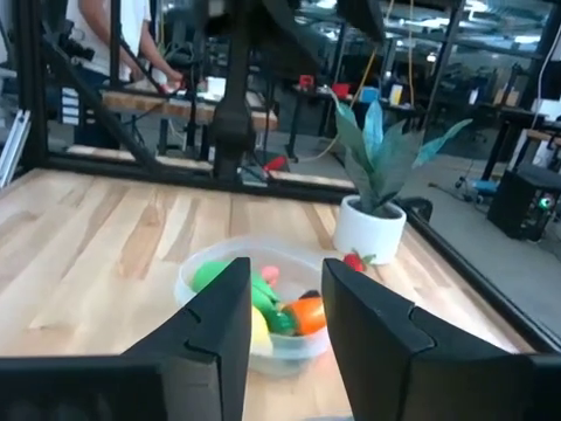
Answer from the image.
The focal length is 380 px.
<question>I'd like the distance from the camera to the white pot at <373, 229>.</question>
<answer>55.3cm</answer>
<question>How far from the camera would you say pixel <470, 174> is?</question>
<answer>433.3cm</answer>
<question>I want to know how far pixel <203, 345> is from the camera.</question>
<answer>6.0cm</answer>
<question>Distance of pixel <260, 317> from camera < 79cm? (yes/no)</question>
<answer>yes</answer>
